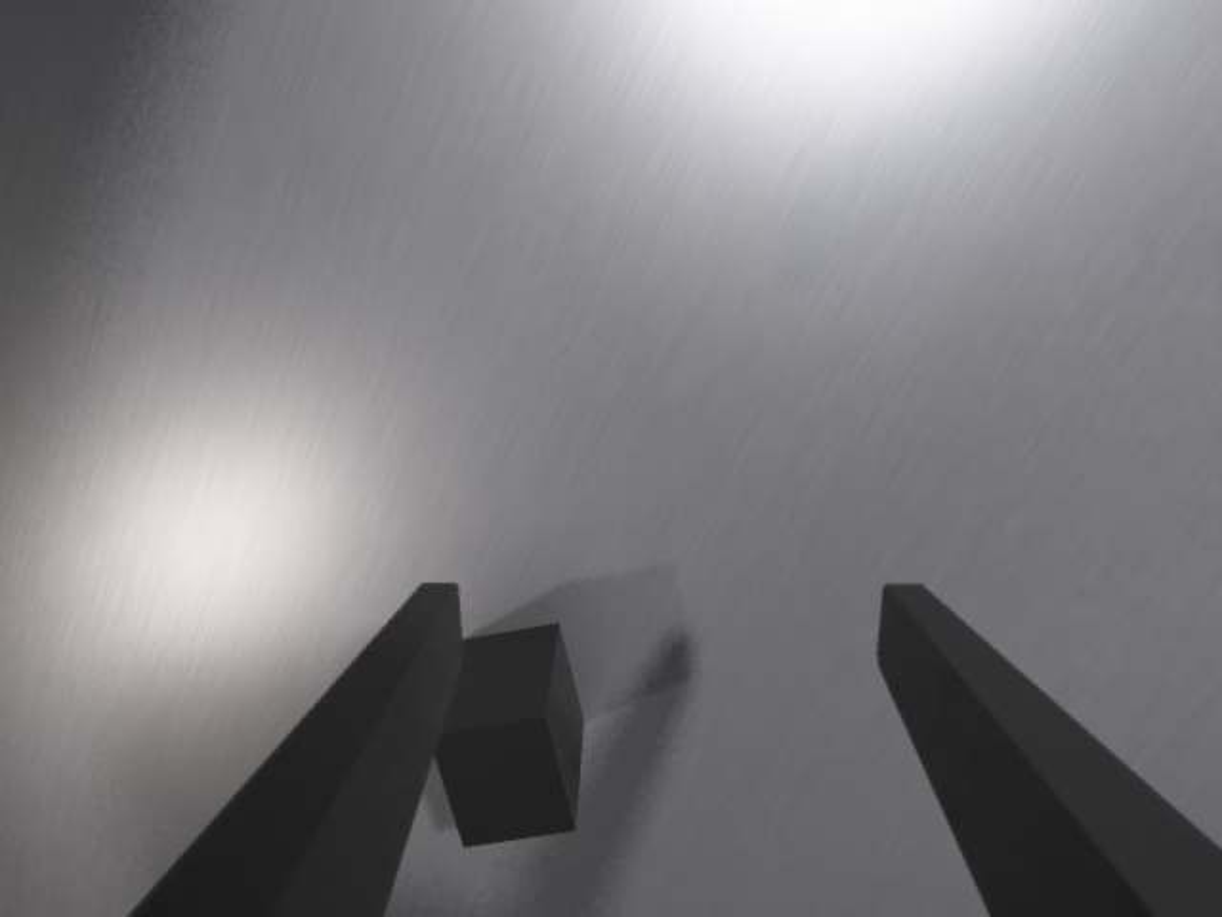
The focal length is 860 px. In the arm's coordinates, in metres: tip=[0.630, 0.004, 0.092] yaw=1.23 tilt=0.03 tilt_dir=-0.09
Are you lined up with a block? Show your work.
Block: pixel (512, 738)
Going straight down, the gripper lands at: (653, 451)
Gap right in the image: about -0.039 m
Gap up in the image: about -0.066 m
Image right, in the arm's axes = (cos(yaw), sin(yaw)) = (cos(1.23), sin(1.23)) = (0.334, 0.942)
Image up, in the arm's axes = (-sin(yaw), cos(yaw)) = (-0.942, 0.334)
Move = gap right * image right + gap up * image up = -0.039 * (0.334, 0.942) + (-0.066) * (-0.942, 0.334) = (0.049, -0.059) m
Goal = tip + move = (0.630, 0.004) + (0.049, -0.059) = (0.679, -0.055) m
Distance to move = sqrt(0.049^2 + (-0.059)^2) = 0.077 m
Lined up (within 0.02 m)? 0.077 >= 0.02, so no
